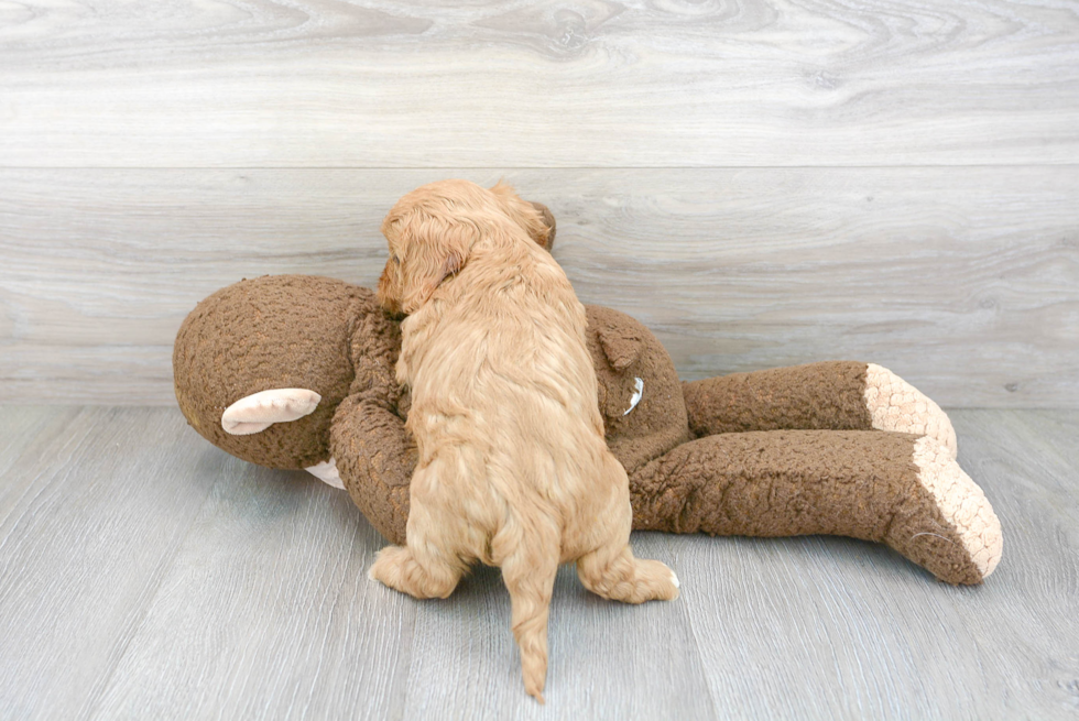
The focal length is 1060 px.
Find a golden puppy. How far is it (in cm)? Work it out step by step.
Location: (502, 414)
Endpoints: (449, 181), (542, 700)
Size in pixels = √((542 - 449)² + (700 - 181)²) = 527 px
True size ≈ 34.2 cm
Depth = focal length × true size / size in pixels = 1060 × 34.2 / 527 = 68.8 cm
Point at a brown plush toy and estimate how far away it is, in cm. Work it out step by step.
Location: (655, 423)
Endpoints: (173, 357), (979, 489)
Size in pixels = √((979 - 173)² + (489 - 357)²) = 817 px
True size ≈ 61.1 cm
Depth = focal length × true size / size in pixels = 1060 × 61.1 / 817 = 79.3 cm
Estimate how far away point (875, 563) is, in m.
0.768
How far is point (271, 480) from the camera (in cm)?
87.3
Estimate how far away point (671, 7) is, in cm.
85.4
